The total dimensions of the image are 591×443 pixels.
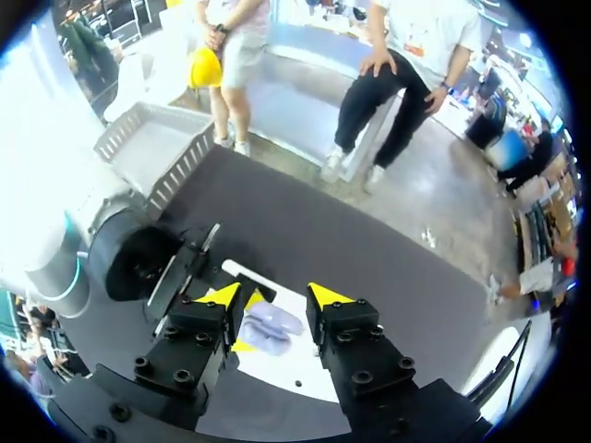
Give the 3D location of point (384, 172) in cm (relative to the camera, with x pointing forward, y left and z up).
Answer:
(126.9, -73.3, 32.2)

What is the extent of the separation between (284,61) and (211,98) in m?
1.524

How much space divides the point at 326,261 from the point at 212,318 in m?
0.261

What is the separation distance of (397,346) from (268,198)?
36.5cm

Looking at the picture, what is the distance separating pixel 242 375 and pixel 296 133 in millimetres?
1408

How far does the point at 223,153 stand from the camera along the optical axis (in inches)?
15.08

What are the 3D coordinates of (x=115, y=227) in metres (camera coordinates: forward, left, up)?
(0.094, 0.111, -0.008)

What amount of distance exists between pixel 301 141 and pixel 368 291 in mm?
1203

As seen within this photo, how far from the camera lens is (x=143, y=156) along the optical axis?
0.377 meters

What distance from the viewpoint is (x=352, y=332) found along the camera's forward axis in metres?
0.069

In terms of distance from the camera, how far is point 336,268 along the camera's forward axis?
306 mm

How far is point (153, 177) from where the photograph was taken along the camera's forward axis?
0.363 meters

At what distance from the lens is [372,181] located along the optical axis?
4.016 feet

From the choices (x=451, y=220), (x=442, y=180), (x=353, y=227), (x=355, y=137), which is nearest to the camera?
(x=353, y=227)

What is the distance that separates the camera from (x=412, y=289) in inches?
11.36

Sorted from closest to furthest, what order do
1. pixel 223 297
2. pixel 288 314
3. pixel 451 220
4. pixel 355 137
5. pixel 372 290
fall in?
1. pixel 223 297
2. pixel 288 314
3. pixel 372 290
4. pixel 355 137
5. pixel 451 220

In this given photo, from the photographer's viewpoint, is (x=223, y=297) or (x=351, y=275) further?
(x=351, y=275)

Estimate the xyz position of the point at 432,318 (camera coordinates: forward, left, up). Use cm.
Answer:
(26.1, -29.3, -20.3)

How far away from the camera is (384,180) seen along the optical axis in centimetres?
124.2

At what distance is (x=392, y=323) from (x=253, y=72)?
42.13 inches

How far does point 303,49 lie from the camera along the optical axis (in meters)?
0.629

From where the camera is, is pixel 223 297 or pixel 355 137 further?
pixel 355 137

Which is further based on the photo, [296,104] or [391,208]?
[296,104]
